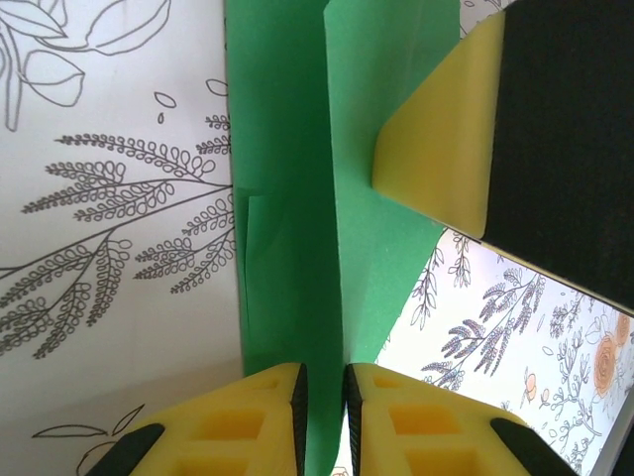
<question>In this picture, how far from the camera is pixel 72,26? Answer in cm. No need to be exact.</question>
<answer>It's roughly 7cm from the lens.</answer>
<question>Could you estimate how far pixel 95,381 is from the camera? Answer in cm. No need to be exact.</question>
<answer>Somewhere near 7cm.</answer>
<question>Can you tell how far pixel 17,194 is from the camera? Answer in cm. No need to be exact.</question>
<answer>Around 7cm.</answer>
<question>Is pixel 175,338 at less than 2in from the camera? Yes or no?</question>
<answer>no</answer>
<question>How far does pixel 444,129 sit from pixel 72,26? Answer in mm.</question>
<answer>About 70mm.</answer>
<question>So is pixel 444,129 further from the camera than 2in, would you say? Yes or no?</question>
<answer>yes</answer>
